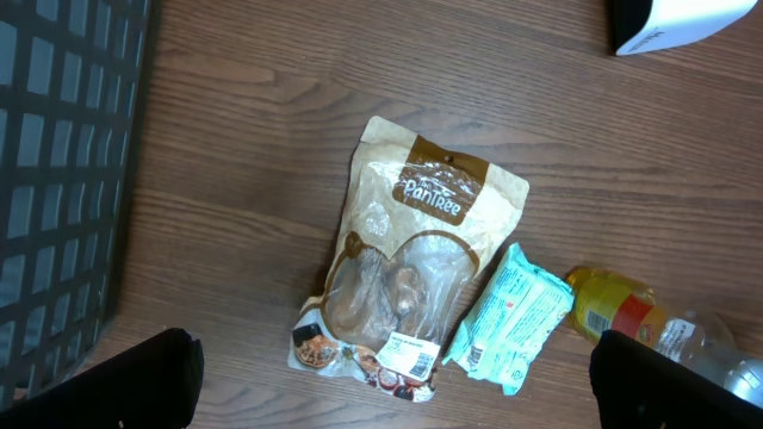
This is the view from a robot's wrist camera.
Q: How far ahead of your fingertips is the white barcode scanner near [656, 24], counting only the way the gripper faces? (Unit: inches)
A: Around 10.1 inches
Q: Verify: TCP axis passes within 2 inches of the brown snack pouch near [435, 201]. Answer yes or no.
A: No
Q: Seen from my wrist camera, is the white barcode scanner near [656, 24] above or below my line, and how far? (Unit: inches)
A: 2.9 inches up
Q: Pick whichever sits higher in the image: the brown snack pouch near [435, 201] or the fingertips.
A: The brown snack pouch near [435, 201]
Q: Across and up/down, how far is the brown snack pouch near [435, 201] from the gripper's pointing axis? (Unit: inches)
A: 1.7 inches right and 2.5 inches down
